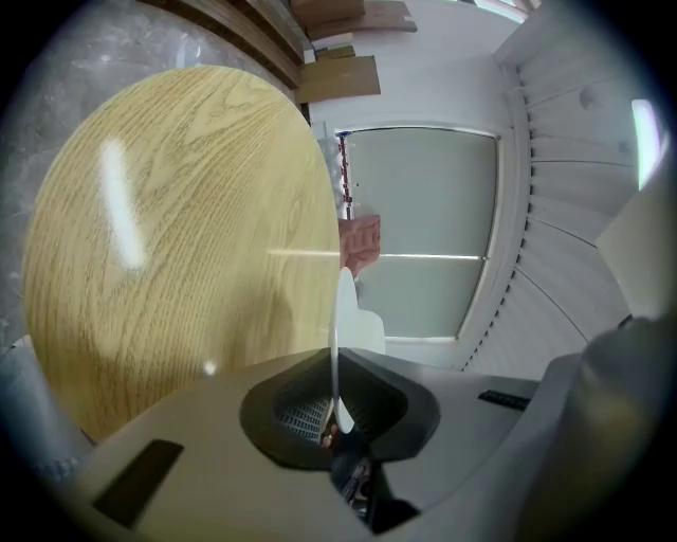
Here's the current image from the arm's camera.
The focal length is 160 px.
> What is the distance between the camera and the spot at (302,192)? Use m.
It's 0.246 meters away.
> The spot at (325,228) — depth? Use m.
It's roughly 0.379 meters from the lens.
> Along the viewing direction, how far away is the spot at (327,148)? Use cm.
About 150.0 centimeters.
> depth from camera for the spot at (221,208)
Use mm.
About 108 millimeters.
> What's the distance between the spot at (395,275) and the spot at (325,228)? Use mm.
Approximately 2195 millimeters.
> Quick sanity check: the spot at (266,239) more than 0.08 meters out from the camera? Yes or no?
Yes.
